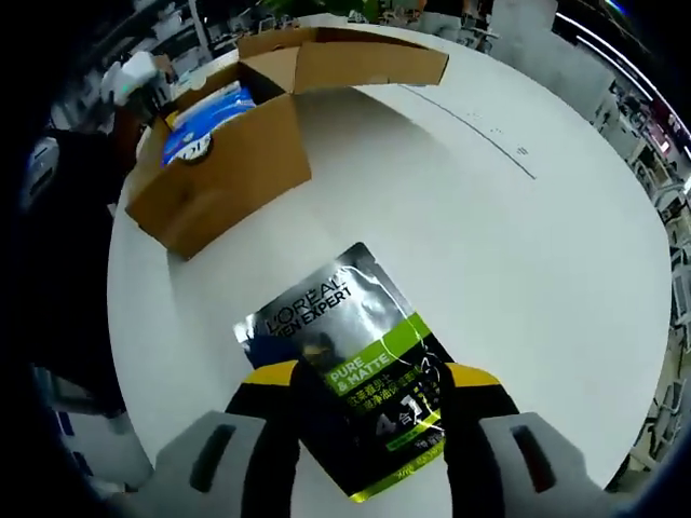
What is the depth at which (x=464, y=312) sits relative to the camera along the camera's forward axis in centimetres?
15.3

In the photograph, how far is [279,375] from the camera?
0.086 metres

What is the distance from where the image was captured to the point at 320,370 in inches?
5.46

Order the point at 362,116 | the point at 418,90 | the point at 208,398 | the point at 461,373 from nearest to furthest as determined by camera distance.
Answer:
the point at 461,373
the point at 208,398
the point at 362,116
the point at 418,90

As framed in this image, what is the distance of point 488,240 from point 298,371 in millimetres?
175

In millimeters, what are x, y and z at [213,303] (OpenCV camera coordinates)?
(-129, 36, 165)

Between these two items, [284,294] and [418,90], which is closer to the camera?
[284,294]

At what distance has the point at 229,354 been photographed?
148 mm

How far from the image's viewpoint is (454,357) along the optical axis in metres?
0.141

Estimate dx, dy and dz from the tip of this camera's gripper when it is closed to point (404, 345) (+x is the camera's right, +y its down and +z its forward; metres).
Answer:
(0.018, 0.000, 0.016)

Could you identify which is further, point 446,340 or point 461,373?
point 446,340

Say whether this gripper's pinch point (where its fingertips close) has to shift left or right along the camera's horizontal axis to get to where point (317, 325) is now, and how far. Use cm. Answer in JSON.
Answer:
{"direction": "left", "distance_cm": 4.1}

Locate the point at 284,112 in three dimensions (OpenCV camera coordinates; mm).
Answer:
(-57, -111, 134)

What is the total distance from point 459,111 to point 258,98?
0.887 feet

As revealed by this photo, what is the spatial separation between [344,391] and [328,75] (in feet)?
0.733

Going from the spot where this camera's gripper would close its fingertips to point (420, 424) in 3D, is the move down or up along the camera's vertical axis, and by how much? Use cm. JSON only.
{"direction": "down", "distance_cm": 5.3}

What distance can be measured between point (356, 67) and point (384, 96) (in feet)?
0.589

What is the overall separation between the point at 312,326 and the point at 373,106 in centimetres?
28.8

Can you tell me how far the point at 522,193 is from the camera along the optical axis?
0.632 ft

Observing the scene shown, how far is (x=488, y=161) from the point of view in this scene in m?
0.211

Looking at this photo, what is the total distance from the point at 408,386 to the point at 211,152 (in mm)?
215

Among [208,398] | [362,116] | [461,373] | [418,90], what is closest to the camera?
[461,373]

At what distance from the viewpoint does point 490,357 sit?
138mm

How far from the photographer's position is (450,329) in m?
0.149

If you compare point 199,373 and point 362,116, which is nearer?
point 199,373

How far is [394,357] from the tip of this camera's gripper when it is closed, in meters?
0.018

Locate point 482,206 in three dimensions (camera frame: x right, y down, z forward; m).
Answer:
(0.113, -0.053, 0.187)
